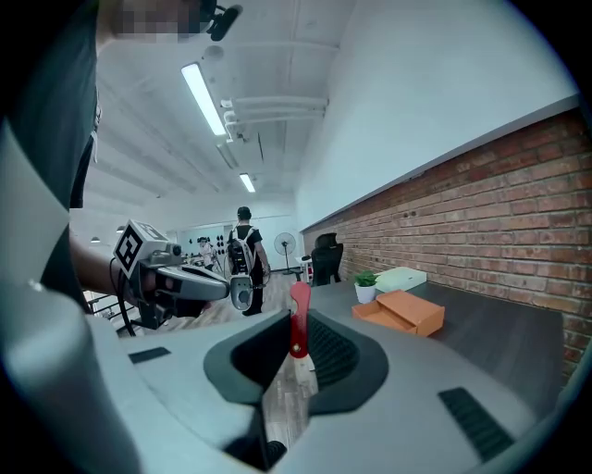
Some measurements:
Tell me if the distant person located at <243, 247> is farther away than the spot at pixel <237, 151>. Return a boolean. false
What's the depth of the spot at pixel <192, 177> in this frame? Maybe 3.5m.
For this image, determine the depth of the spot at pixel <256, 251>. Somewhere near 1.8m.
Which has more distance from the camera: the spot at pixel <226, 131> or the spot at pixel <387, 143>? The spot at pixel <226, 131>, it's more distant.
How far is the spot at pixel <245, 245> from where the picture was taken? 1.6m or so.
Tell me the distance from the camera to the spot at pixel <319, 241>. Looks like 1.6m.
